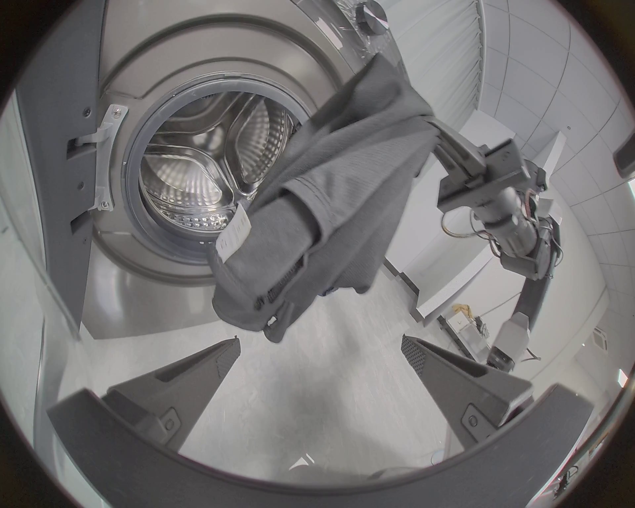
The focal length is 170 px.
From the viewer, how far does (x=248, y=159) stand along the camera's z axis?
0.495m

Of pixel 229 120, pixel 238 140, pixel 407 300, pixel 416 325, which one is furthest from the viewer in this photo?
pixel 407 300

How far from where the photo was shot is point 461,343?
1.853 meters

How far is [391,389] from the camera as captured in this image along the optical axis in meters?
0.727

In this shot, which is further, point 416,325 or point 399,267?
point 399,267

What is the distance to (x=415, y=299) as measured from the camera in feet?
7.441

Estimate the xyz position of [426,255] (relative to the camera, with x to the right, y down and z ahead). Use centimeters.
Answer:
(164.9, 2.4, 233.1)

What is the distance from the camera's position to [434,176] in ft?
6.694

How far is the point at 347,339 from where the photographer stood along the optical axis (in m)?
0.853

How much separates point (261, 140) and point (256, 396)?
0.804 metres

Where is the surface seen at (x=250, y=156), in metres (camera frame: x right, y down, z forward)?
(-0.219, -0.319, 0.493)

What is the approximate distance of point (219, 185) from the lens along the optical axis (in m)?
0.492

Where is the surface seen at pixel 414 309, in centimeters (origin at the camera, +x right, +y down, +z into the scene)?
(106.8, 61.0, 168.5)

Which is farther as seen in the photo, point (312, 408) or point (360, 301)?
point (360, 301)

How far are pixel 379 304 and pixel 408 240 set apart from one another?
1443mm

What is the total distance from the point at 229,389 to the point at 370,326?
36.47 inches

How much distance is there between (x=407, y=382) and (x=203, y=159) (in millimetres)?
1462

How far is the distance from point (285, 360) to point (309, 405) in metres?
0.183

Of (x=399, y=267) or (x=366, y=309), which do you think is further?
(x=399, y=267)

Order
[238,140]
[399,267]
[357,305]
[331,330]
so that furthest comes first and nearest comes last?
[399,267] → [357,305] → [331,330] → [238,140]

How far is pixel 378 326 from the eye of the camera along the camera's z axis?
113.8 centimetres

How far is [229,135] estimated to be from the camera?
38.5cm

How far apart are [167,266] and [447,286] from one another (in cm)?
195.0
